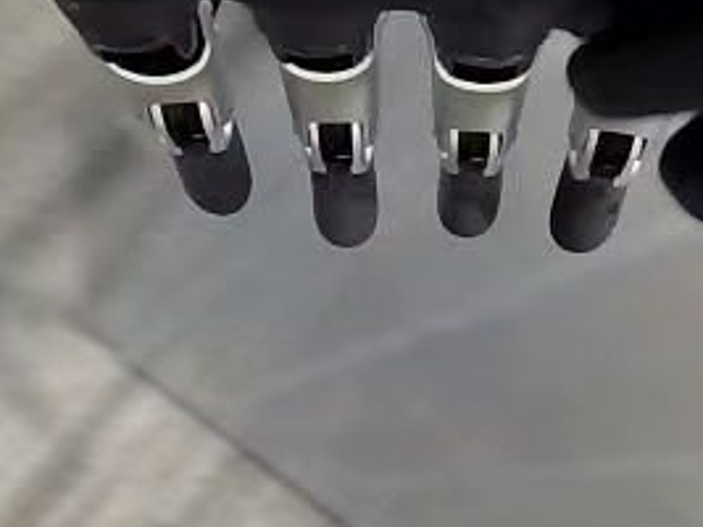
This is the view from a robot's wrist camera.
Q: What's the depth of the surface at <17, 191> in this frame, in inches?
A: around 27.2 in
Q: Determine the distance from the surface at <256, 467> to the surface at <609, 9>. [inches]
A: around 27.4 in
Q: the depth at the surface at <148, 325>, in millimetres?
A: around 700 mm
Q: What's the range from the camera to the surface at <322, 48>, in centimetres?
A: around 14.5 cm
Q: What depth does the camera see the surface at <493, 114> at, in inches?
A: around 6.2 in
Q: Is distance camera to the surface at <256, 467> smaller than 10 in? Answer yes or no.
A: no
